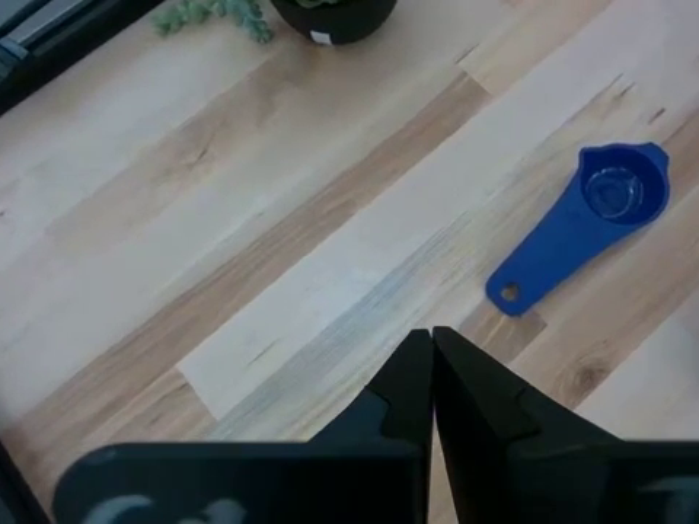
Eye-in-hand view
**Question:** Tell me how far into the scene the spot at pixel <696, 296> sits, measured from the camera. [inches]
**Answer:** 10.6in

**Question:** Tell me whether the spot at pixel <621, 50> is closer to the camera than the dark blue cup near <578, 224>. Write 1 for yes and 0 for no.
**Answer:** 0

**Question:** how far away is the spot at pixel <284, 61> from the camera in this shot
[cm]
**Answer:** 34.3cm

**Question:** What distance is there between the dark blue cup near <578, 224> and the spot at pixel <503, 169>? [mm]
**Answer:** 63mm

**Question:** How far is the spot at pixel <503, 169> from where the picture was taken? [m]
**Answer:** 0.305m

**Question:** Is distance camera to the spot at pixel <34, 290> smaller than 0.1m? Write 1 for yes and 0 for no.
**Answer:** 0

